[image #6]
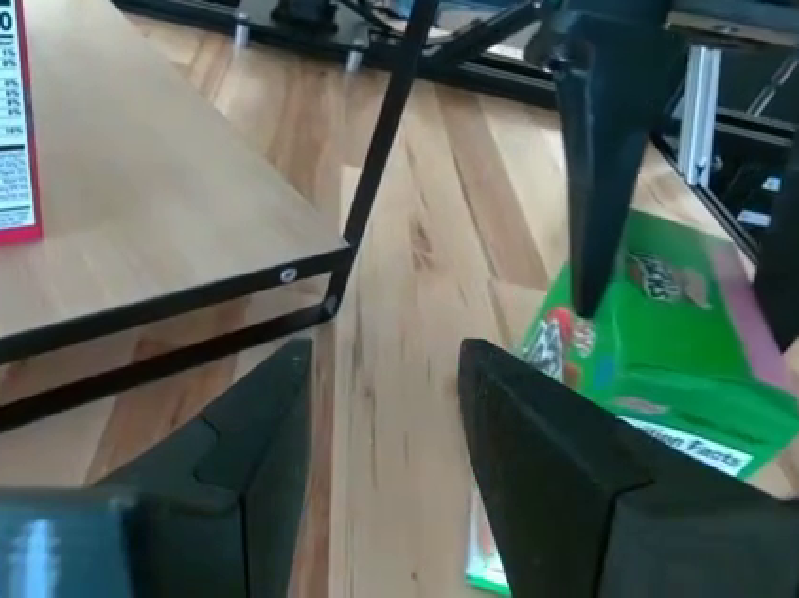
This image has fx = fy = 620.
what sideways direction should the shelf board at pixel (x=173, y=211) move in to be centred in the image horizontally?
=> right
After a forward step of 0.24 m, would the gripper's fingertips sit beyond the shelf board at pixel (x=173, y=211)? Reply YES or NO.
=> YES
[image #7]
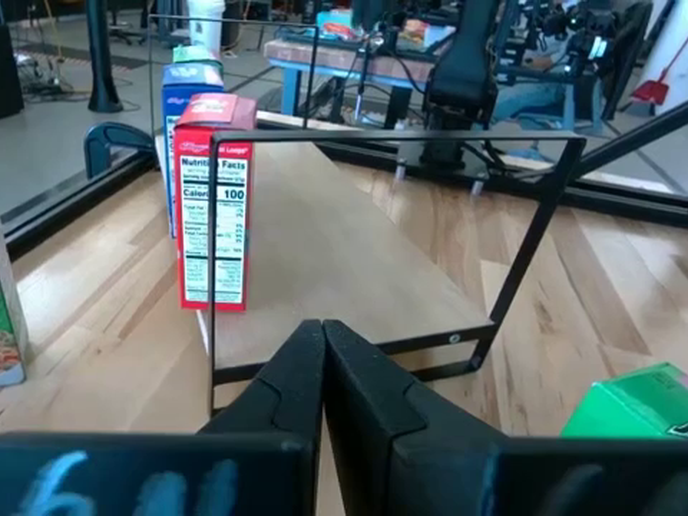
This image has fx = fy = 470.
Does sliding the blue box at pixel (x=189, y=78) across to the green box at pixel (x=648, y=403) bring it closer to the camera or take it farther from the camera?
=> closer
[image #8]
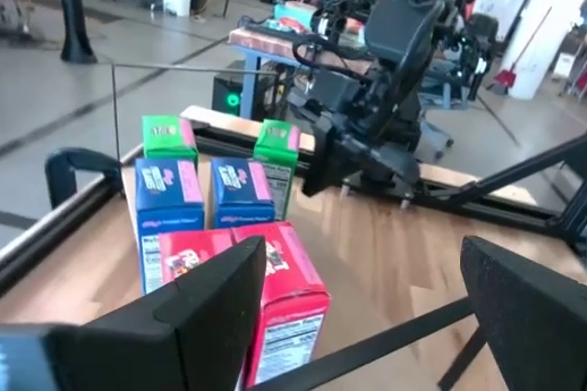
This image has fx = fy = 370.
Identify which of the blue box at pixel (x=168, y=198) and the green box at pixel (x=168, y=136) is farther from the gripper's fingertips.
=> green box
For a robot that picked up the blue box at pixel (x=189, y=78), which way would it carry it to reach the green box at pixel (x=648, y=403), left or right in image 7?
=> right
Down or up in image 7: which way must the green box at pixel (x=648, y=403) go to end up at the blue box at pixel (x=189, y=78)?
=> up
